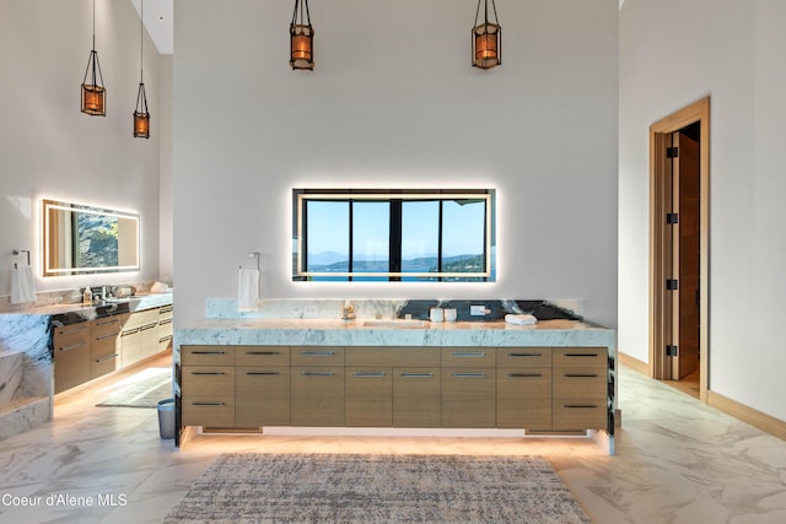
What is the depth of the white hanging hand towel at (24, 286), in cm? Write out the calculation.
Endpoints: (17, 262), (17, 304)
Real span: about 39.0 cm
Span in pixels = 304 - 262 = 42 px
Focal length: about 500 px
Depth = focal length * real span / span in pixels = 500 * 39.0 / 42 = 464.3 cm
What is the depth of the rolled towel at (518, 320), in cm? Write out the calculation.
Endpoints: (504, 319), (537, 320)
Real span: about 24.9 cm
Span in pixels = sqrt((537 - 504)^2 + (320 - 319)^2) = 33 px
Depth = focal length * real span / span in pixels = 500 * 24.9 / 33 = 377.3 cm
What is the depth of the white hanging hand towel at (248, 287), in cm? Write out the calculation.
Endpoints: (248, 268), (248, 312)
Real span: about 35.3 cm
Span in pixels = 312 - 268 = 44 px
Depth = focal length * real span / span in pixels = 500 * 35.3 / 44 = 401.1 cm
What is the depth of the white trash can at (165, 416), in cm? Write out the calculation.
Endpoints: (166, 399), (165, 439)
Real span: about 30.2 cm
Span in pixels = sqrt((166 - 165)^2 + (439 - 399)^2) = 40 px
Depth = focal length * real span / span in pixels = 500 * 30.2 / 40 = 377.5 cm
